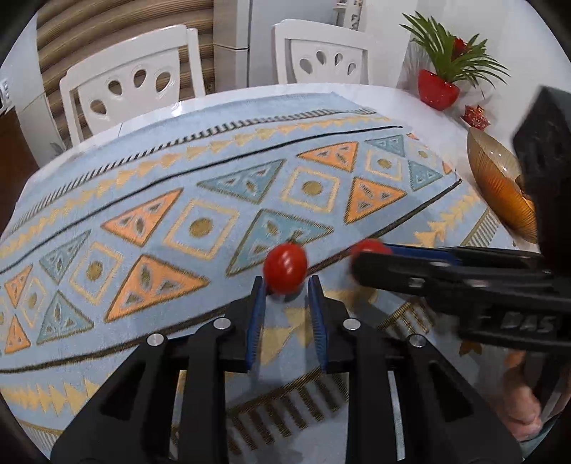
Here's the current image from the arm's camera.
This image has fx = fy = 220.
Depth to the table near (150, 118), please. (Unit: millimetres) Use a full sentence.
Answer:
The estimated depth of the table near (150, 118) from the camera is 297 millimetres.
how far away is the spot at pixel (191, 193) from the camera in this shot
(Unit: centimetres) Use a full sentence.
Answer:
The spot at pixel (191, 193) appears at a camera distance of 17.4 centimetres.
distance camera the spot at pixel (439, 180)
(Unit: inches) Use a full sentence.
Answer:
The camera sees the spot at pixel (439, 180) at a depth of 9.1 inches.
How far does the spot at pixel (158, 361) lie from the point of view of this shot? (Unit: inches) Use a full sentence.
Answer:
Measured from the camera, the spot at pixel (158, 361) is 2.2 inches away.
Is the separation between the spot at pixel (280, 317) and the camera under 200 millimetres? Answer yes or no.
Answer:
Yes
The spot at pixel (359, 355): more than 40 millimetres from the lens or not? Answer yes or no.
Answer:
Yes
